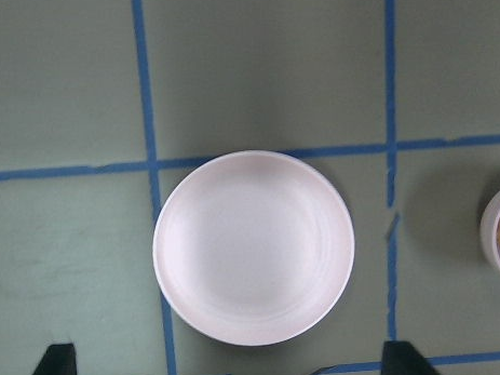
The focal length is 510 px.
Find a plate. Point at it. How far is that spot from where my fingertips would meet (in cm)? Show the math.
Where the fingertips would meet: at (227, 355), depth ≈ 15.9 cm
Plate: at (255, 239), depth ≈ 51.8 cm
Ahead = object depth - fingertip depth = 51.8 - 15.9 = 35.9 cm
Right of the fingertips ≈ 5.4 cm
Down from the fingertips ≈ -3.2 cm
Distance = sqrt(ahead^2 + right^2 + down^2) = sqrt(35.9^2 + 5.4^2 + (-3.2)^2) = 36.4 cm
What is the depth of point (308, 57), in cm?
48.8
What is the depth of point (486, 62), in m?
0.494
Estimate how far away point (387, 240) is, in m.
0.526
